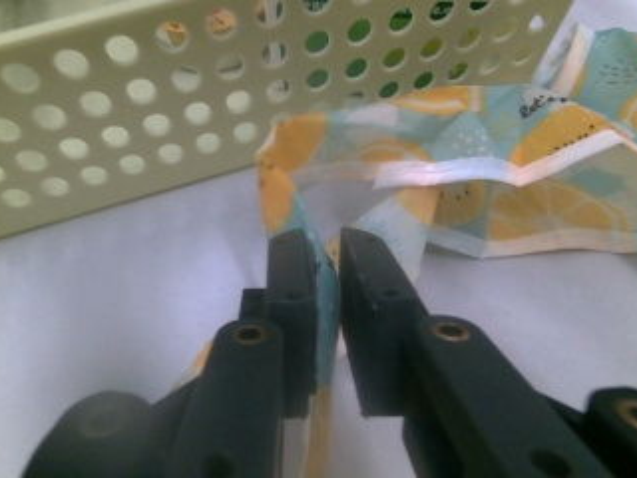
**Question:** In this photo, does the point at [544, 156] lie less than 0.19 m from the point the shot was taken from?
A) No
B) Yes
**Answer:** B)

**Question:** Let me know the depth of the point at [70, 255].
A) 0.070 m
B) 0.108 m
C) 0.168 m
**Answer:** C)

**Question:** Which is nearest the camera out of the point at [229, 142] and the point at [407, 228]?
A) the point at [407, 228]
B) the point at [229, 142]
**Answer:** A)

